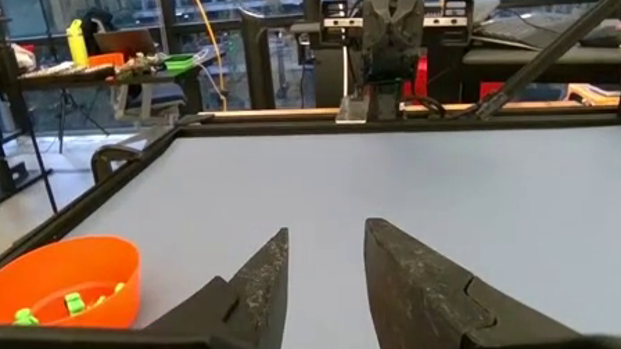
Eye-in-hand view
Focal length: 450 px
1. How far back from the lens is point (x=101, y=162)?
I'd estimate 66.3 cm.
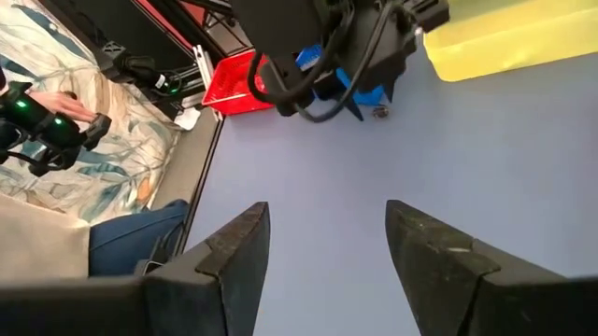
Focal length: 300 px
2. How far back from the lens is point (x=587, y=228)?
I'd estimate 25.6 cm.
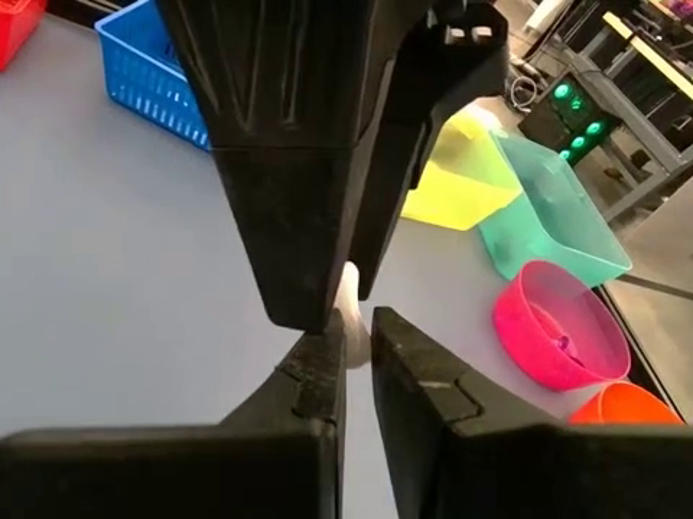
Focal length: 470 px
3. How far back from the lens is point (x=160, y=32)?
I'd estimate 40.8 cm.
